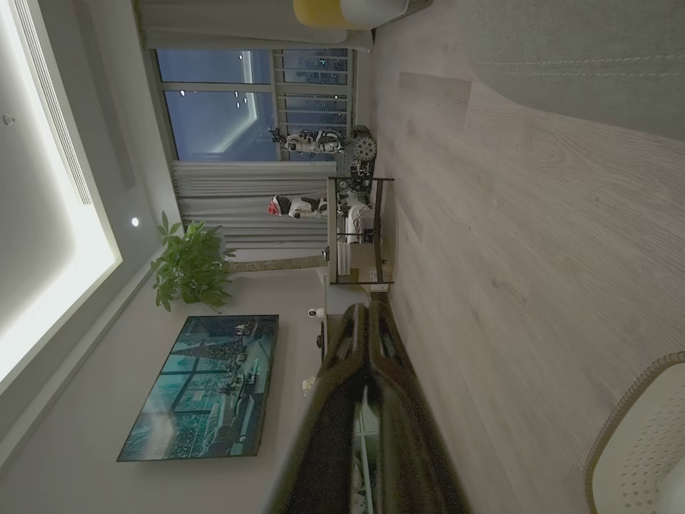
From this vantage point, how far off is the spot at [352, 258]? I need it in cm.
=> 254.0 centimeters.
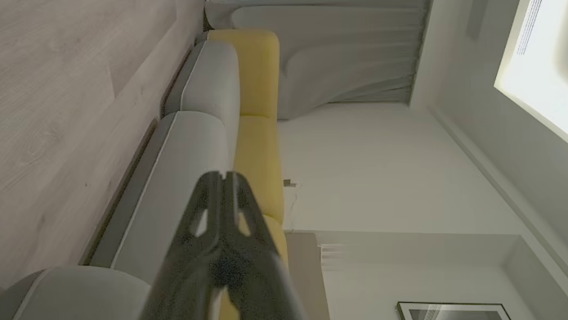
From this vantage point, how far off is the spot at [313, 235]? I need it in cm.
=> 253.2 centimeters.
